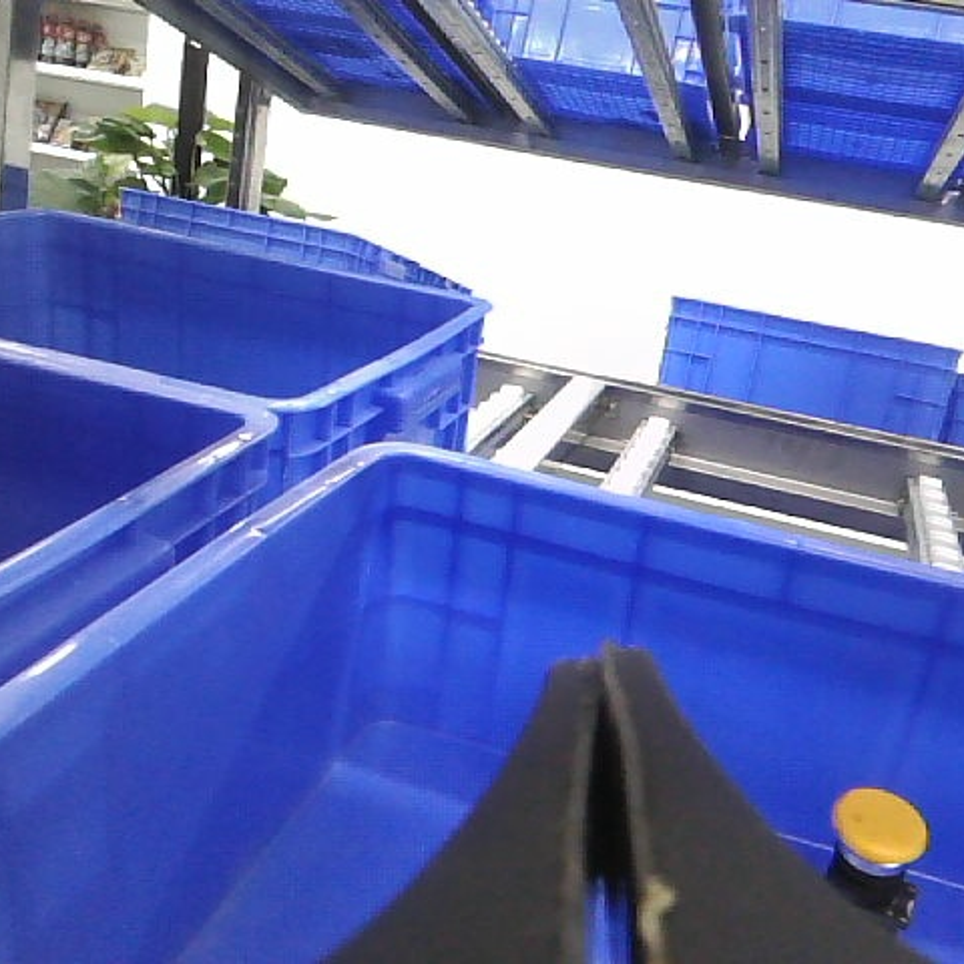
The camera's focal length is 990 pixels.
Input: Grasp planning: width of the yellow button at pixel 880,824?
Output: around 38 mm
